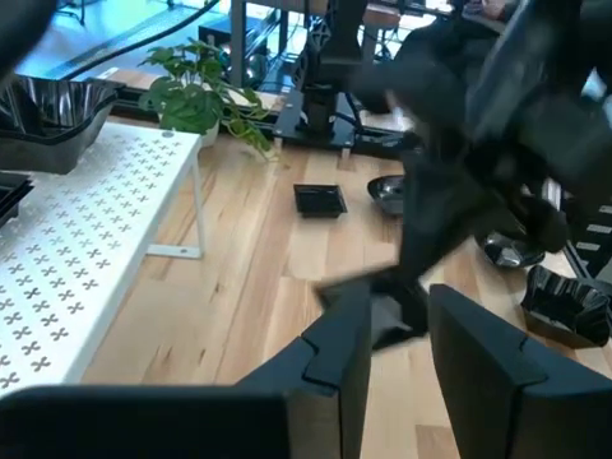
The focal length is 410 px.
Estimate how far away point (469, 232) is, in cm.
26.1
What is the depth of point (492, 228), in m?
0.268
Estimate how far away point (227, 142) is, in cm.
63.3
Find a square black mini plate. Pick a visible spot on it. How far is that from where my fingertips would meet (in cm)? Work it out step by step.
Where the fingertips would meet: pixel (403, 306), depth ≈ 11.0 cm
Square black mini plate: pixel (318, 198), depth ≈ 53.2 cm
Ahead = object depth - fingertip depth = 53.2 - 11.0 = 42.2 cm
Right of the fingertips ≈ -7.0 cm
Down from the fingertips ≈ -6.5 cm
Distance = √(ahead² + right² + down²) = √(42.2² + (-7.0)² + (-6.5)²) = 43.3 cm
